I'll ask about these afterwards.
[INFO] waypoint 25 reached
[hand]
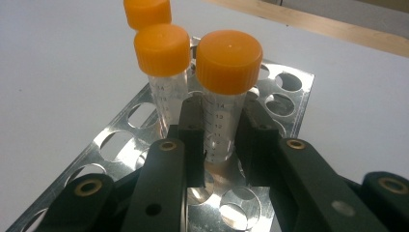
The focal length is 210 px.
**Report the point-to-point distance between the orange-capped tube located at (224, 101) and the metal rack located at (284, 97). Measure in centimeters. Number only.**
7.9

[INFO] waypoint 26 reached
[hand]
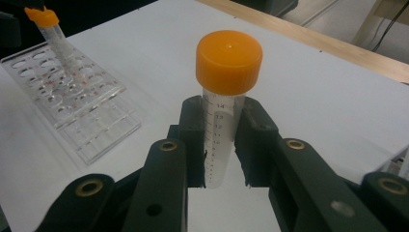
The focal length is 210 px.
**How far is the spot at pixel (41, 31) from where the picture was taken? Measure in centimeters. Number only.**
24.2

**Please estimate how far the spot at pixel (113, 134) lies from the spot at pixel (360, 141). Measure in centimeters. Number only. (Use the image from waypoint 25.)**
22.6

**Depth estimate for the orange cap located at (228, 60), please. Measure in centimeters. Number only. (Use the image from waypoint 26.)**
5.5

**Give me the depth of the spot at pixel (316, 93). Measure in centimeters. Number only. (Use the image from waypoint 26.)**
31.9

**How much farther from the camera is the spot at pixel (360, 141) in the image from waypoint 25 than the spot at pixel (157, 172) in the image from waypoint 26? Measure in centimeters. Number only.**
14.8

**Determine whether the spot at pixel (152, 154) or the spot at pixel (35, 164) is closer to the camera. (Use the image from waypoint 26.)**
spot at pixel (152, 154)

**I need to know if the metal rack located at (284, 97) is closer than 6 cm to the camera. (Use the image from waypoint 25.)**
No

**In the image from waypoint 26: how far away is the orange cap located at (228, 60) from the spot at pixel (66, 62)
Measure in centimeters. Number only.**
27.2

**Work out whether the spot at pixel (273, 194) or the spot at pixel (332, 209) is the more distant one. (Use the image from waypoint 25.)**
spot at pixel (273, 194)

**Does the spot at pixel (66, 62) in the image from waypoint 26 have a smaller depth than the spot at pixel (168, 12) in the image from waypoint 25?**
No

